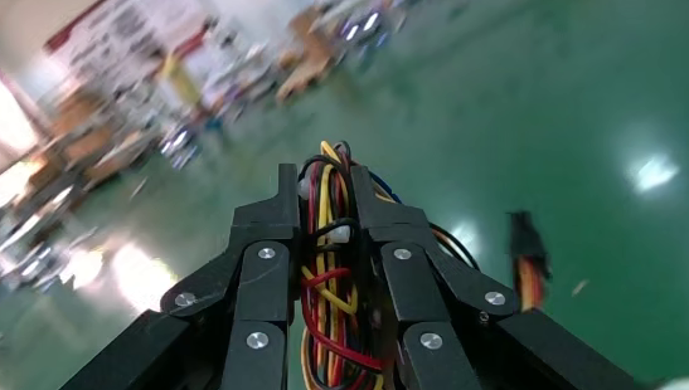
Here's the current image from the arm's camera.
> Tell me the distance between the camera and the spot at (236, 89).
8.34 m
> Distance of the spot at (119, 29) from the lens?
8.35 m
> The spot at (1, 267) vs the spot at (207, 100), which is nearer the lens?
the spot at (1, 267)
